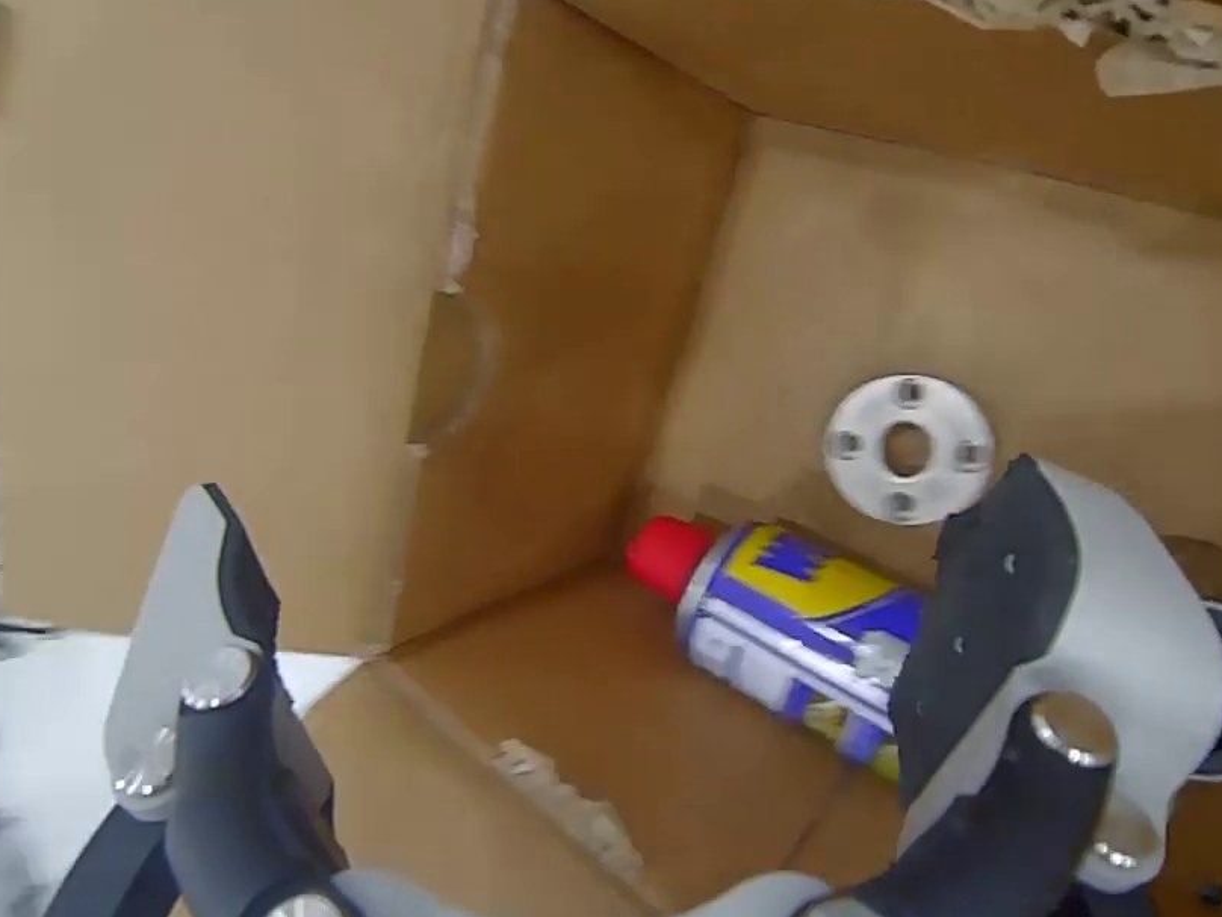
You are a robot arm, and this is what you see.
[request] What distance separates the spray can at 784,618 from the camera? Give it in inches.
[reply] 10.2 in
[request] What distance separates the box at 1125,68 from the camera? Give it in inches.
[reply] 4.7 in
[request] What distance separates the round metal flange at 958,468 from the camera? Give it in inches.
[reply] 10.1 in
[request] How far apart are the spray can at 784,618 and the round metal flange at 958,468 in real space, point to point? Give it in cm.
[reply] 8.3 cm
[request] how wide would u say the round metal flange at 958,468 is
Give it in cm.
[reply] 6.1 cm
